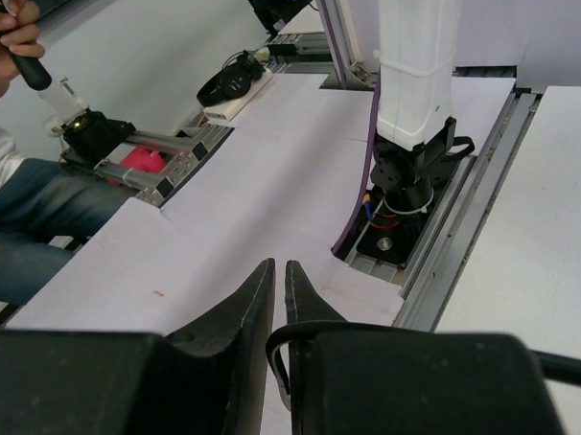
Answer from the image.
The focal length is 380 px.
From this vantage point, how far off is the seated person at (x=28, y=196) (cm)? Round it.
About 87 cm.
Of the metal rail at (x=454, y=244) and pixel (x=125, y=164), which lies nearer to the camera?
The metal rail at (x=454, y=244).
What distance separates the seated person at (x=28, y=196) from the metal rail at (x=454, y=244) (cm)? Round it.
About 91 cm.
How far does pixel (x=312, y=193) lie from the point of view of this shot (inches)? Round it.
About 24 in.
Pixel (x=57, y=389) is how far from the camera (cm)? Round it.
About 3 cm.
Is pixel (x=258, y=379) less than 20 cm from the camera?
Yep.
